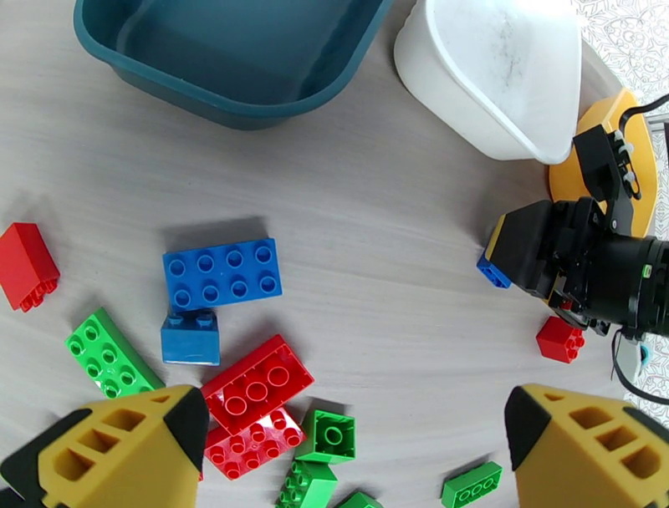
Input: Pixel (388,442) closer than pixel (72,123)? True or false?
Output: false
Input: depth of pixel (174,259)
Use centimeters.
Output: approximately 16.6 centimetres
Input: Camera distance of pixel (254,435)? Use centimeters.
Output: approximately 18.6 centimetres
Input: Does pixel (215,440) fall at a range of less than 7 centimetres from the camera? True or false?
Output: false
Input: Camera-to-pixel (282,478) range? Use centimeters.
Output: approximately 21.2 centimetres
Input: Let me know the depth of pixel (130,22). Use centimeters.
Output: approximately 15.5 centimetres
Input: Next, the distance between pixel (215,440) and pixel (174,259). Use centimeters.
Output: approximately 11.4 centimetres
